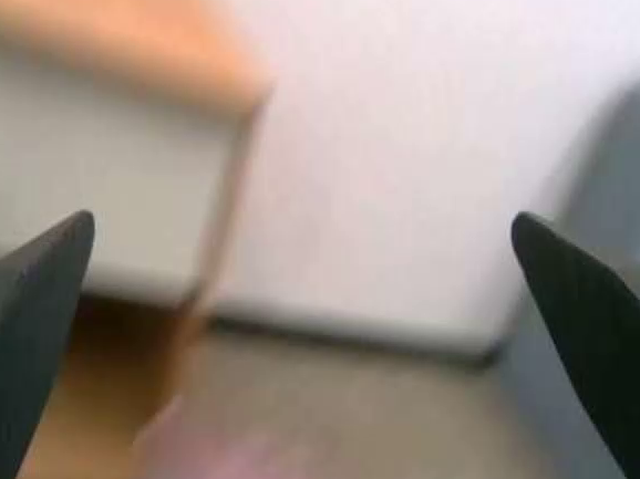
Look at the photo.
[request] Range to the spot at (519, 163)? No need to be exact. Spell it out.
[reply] One thousand eighty-two millimetres
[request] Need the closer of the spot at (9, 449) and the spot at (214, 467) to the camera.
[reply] The spot at (9, 449)
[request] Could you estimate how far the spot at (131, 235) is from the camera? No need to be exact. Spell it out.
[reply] Four hundred sixty millimetres
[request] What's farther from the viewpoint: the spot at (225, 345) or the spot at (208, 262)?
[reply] The spot at (225, 345)
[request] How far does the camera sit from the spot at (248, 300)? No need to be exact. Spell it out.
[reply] Nine hundred sixty millimetres
